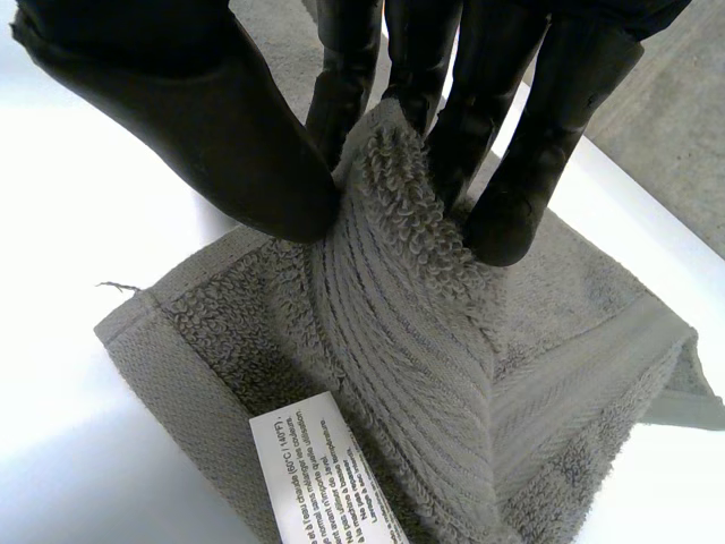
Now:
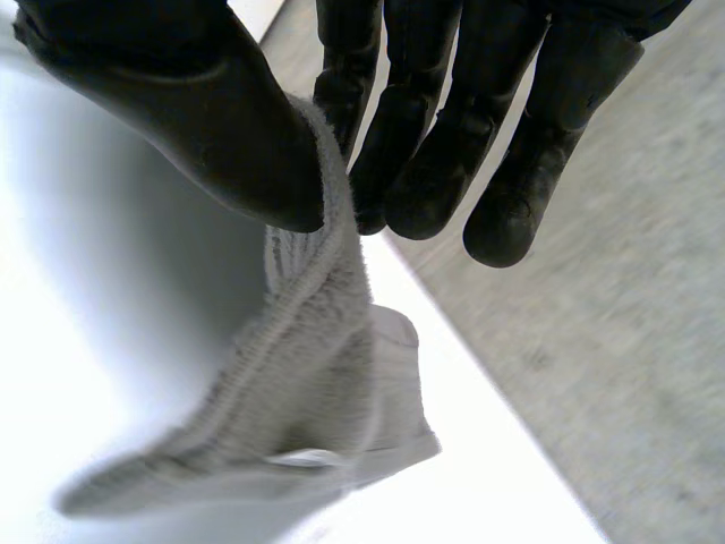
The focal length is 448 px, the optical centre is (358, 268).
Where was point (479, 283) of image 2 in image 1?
[675, 134]
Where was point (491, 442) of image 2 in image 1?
[713, 282]
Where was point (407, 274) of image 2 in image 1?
[586, 141]
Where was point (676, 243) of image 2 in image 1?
out of view
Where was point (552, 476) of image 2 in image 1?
out of view
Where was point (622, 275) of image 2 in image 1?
out of view
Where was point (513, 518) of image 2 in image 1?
out of view
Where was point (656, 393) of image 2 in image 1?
out of view
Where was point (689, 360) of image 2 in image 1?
out of view
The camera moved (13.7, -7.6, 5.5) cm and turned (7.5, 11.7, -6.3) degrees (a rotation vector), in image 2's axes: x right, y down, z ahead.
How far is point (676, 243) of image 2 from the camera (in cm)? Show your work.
Same point in image 1: out of view, so can't triangulate
Depth by eye ~ 49.5 cm
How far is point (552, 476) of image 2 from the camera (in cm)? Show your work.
Same point in image 1: out of view, so can't triangulate
Depth by eye ~ 55.0 cm
